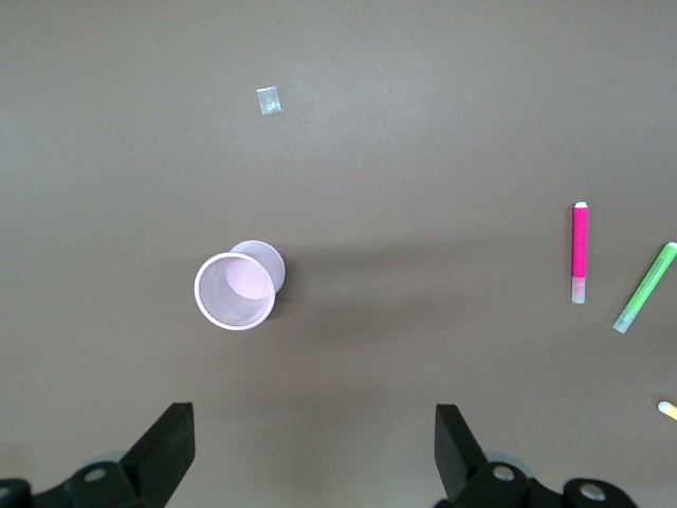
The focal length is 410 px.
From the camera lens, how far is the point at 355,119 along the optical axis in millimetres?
502

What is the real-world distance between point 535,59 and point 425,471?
580 mm

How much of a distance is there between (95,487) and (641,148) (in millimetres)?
612

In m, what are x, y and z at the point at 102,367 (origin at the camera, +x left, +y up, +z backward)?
(0.351, -0.160, -0.596)

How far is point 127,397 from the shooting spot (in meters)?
0.606

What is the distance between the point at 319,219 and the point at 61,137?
1.142ft

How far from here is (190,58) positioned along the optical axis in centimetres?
49.4

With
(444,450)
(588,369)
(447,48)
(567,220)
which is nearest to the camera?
(444,450)

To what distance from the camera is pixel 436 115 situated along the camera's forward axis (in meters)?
0.497

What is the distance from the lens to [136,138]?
51.8 centimetres

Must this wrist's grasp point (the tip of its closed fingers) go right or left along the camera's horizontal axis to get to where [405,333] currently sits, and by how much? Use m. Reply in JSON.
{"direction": "right", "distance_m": 0.098}

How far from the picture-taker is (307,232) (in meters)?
0.537

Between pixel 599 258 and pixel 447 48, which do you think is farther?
pixel 599 258

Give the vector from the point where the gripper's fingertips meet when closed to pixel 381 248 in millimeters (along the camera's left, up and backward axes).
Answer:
(-62, 76, -374)

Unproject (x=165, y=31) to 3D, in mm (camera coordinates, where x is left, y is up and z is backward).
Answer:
(212, 273, -488)

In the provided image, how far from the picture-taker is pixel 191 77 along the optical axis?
499 millimetres

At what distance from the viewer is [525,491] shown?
3.84 inches

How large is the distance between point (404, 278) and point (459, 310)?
8.7 cm

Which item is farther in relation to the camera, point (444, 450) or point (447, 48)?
point (447, 48)

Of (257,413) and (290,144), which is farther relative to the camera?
(257,413)

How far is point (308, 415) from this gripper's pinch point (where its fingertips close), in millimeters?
469

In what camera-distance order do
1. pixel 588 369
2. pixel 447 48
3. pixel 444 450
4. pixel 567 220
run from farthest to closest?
pixel 588 369 > pixel 567 220 > pixel 447 48 > pixel 444 450

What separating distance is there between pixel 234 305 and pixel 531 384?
424 mm

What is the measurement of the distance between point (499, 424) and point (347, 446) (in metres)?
0.225

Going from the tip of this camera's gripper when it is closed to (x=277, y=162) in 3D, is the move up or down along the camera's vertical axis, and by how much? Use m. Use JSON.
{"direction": "up", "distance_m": 0.184}

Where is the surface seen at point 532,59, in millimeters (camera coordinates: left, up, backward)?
(-224, 234, -478)

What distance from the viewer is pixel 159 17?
48.5 centimetres
